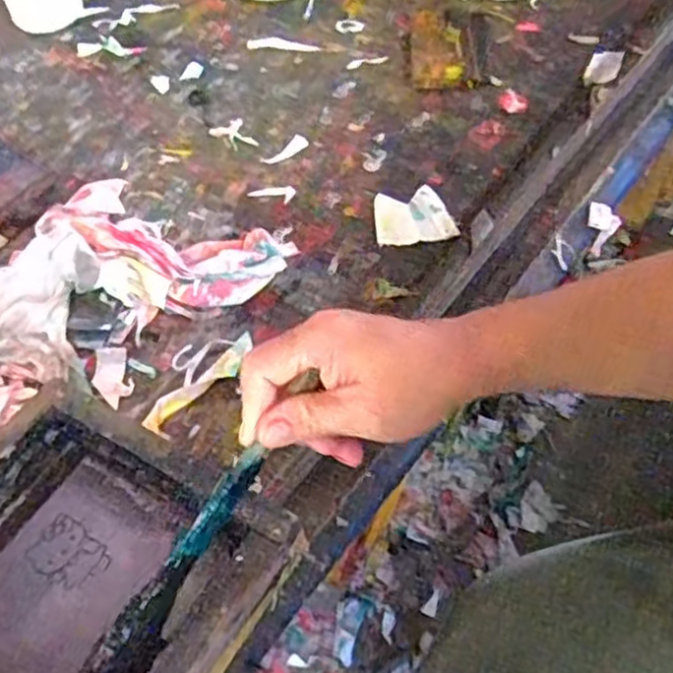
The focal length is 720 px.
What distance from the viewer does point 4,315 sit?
0.614m

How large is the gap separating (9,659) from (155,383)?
9.29 inches

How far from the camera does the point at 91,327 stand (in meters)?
0.621

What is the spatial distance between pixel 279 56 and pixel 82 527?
0.612m

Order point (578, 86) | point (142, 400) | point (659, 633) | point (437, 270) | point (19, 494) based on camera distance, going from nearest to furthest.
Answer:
point (659, 633) → point (19, 494) → point (142, 400) → point (437, 270) → point (578, 86)

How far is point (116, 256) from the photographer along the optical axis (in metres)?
0.642

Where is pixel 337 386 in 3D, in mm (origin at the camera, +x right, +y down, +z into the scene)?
(0, 27, 409)

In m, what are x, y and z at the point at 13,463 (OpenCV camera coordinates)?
(-0.251, 0.098, 0.542)

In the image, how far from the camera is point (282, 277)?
670mm

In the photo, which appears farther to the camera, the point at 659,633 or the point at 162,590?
the point at 162,590

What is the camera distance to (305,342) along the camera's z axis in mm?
392

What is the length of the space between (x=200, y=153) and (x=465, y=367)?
0.489 m

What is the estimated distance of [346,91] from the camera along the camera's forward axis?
0.830m

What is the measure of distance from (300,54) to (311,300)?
381mm

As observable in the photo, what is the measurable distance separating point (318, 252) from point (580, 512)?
43.84 inches

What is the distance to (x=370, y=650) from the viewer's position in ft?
4.652

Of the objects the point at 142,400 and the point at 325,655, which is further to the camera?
the point at 325,655

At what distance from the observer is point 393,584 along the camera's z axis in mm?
1467

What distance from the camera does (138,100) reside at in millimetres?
840

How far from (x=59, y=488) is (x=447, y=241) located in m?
0.411

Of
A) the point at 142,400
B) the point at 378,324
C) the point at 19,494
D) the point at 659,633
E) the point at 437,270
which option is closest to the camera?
the point at 659,633

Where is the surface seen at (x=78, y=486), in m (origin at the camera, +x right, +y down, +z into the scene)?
(-0.202, 0.116, 0.551)

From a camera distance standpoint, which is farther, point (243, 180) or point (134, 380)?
point (243, 180)
